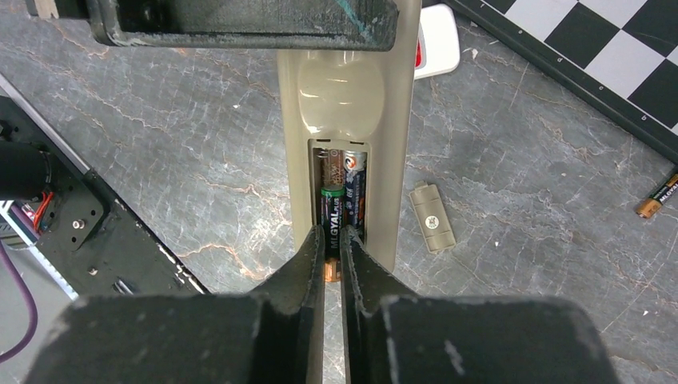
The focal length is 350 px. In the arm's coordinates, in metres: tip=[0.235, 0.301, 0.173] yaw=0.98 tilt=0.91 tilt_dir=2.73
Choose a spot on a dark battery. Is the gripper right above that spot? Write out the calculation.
Dark battery: pixel (330, 192)
Where the gripper would land: (376, 212)
Gap right in the image ≈ 0.002 m
Gap up in the image ≈ 0.017 m
Image right, in the arm's axes = (cos(yaw), sin(yaw)) = (cos(0.98), sin(0.98)) = (0.557, 0.830)
Image up, in the arm's axes = (-sin(yaw), cos(yaw)) = (-0.830, 0.557)
Move = gap right * image right + gap up * image up = 0.002 * (0.557, 0.830) + 0.017 * (-0.830, 0.557) = (-0.013, 0.011) m
Goal = tip + move = (0.235, 0.301) + (-0.013, 0.011) = (0.222, 0.312) m
Length of the move = sqrt((-0.013)^2 + 0.011^2) = 0.017 m
Lined up (within 0.02 m)? 0.017 < 0.02, so yes
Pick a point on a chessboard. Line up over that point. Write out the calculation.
Chessboard: pixel (601, 43)
Where the gripper would land: (376, 212)
Gap right in the image ≈ 0.166 m
Gap up in the image ≈ 0.124 m
Image right, in the arm's axes = (cos(yaw), sin(yaw)) = (cos(0.98), sin(0.98)) = (0.557, 0.830)
Image up, in the arm's axes = (-sin(yaw), cos(yaw)) = (-0.830, 0.557)
Move = gap right * image right + gap up * image up = 0.166 * (0.557, 0.830) + 0.124 * (-0.830, 0.557) = (-0.010, 0.207) m
Goal = tip + move = (0.235, 0.301) + (-0.010, 0.207) = (0.225, 0.508) m
Length of the move = sqrt((-0.010)^2 + 0.207^2) = 0.207 m
Lined up to begin with (within 0.02 m)? 0.207 >= 0.02, so no
